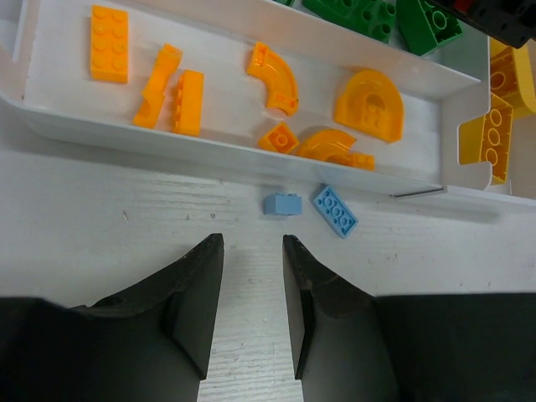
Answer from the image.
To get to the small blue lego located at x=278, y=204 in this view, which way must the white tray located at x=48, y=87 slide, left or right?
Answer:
Right.
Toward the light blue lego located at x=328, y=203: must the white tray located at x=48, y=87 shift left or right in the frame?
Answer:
Right.
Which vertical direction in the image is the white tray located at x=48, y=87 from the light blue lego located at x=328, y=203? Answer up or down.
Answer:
Up.
